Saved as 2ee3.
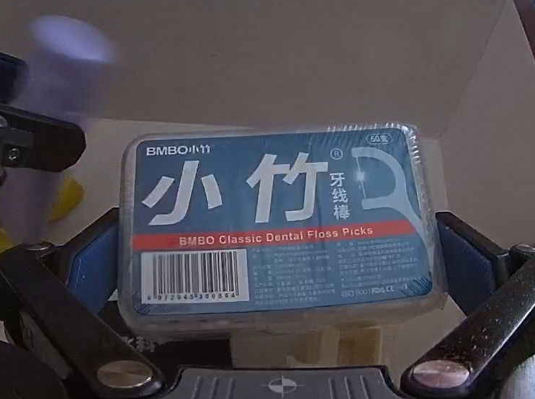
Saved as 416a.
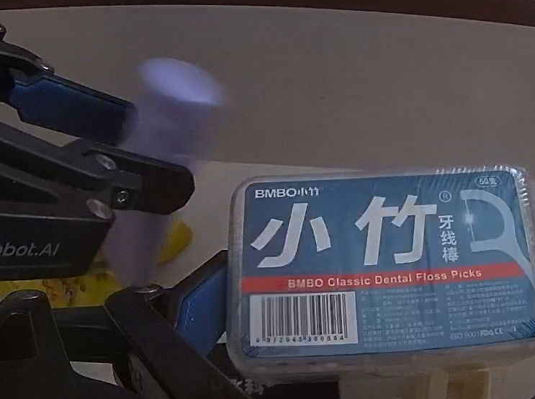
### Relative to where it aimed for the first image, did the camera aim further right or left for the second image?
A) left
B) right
A) left

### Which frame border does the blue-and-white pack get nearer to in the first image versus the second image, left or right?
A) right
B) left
B) left

